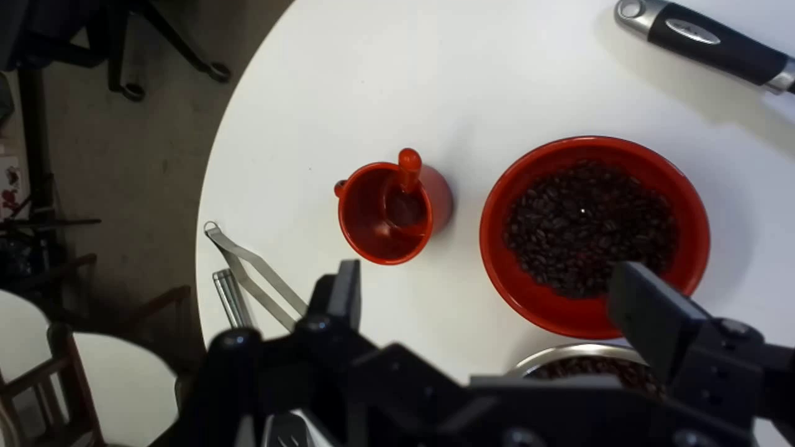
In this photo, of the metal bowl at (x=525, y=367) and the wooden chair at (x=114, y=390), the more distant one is the wooden chair.
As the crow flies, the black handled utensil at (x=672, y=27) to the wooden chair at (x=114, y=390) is 1672mm.
